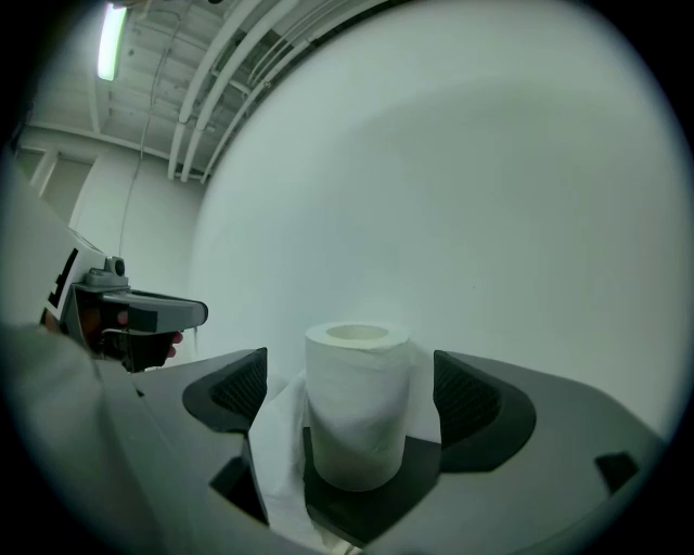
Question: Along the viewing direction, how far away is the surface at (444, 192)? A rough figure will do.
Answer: It's about 0.11 m away.

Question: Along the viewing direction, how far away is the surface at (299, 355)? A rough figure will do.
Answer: It's about 0.18 m away.

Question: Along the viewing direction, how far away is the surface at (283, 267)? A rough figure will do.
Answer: It's about 0.22 m away.

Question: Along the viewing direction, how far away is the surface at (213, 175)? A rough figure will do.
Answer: It's about 1.31 m away.

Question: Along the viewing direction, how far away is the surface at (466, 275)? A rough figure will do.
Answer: It's about 0.10 m away.

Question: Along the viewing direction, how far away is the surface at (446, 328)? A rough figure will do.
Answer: It's about 0.10 m away.

